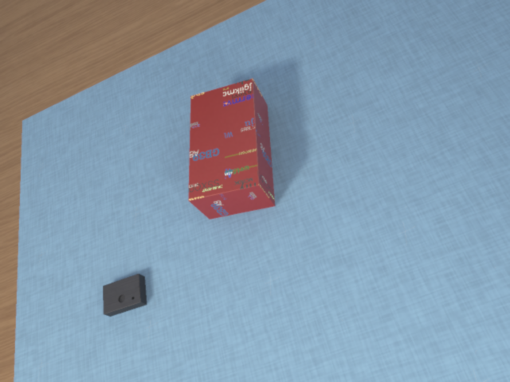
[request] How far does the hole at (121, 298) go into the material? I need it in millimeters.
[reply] 3 millimetres.
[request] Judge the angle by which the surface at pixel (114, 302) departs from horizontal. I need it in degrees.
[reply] 1 degree.
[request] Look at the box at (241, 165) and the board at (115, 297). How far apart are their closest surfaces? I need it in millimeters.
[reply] 130 millimetres.
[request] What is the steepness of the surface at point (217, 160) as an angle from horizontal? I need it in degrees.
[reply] 0 degrees.
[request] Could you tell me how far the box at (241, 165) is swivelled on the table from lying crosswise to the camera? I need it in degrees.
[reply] 87 degrees.
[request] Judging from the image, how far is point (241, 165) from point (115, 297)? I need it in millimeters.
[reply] 270 millimetres.
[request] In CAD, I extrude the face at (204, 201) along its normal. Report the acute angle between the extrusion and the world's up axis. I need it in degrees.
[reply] 89 degrees.
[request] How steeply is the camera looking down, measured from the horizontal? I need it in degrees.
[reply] 57 degrees.
